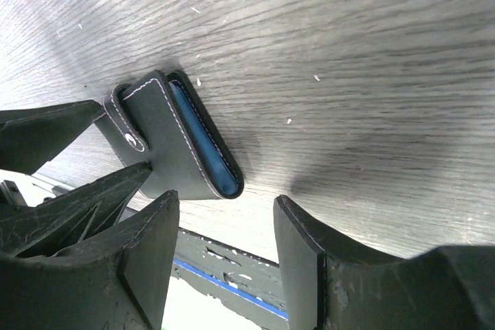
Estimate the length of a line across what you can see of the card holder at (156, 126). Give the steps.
True size ≈ 7.5 cm
Edge pixels: (132, 83), (198, 199)
Apparent size = sqrt((198 - 132)^2 + (199 - 83)^2) = 133 px
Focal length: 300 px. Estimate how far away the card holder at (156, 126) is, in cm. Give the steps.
Distance = focal length * true size / apparent size = 300 * 7.5 / 133 = 16.9 cm
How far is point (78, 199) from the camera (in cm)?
16.5
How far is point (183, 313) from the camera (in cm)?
43.8
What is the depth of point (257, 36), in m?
0.110
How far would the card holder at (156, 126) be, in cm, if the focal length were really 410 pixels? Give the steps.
Distance = focal length * true size / apparent size = 410 * 7.5 / 133 = 23.1 cm
